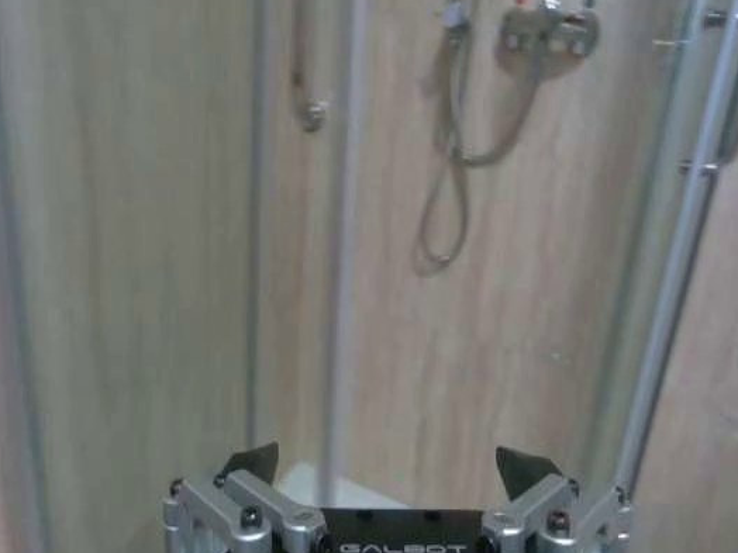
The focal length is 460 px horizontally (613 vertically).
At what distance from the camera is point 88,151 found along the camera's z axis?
2.176ft

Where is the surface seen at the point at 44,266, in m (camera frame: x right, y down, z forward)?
(-0.438, -0.010, 0.616)

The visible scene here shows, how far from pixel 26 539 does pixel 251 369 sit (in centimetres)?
59.2

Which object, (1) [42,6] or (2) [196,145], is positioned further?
(2) [196,145]

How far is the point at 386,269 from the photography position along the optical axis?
1302 millimetres

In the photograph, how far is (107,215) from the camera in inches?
28.01

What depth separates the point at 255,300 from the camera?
1174 millimetres

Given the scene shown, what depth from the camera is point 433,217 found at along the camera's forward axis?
4.042 ft

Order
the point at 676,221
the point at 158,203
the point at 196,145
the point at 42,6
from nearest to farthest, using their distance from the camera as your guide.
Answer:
1. the point at 42,6
2. the point at 676,221
3. the point at 158,203
4. the point at 196,145

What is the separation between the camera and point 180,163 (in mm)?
856

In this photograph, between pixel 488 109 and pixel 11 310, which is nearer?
pixel 11 310

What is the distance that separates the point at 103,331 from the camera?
730mm

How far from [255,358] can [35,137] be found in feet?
2.303

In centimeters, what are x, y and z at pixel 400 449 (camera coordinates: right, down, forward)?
(9.8, 39.2, 136.7)

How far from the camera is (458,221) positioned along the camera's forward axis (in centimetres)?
121.1

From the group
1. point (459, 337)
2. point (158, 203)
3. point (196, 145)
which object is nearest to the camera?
point (158, 203)

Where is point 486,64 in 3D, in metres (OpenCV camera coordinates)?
(0.286, -0.384, 1.131)

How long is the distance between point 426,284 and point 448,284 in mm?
62

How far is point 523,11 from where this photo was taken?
105.7 centimetres

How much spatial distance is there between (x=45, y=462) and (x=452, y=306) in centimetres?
92.9

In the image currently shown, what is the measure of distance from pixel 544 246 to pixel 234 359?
79.3cm

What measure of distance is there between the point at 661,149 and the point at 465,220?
441 mm

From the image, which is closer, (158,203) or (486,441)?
(158,203)
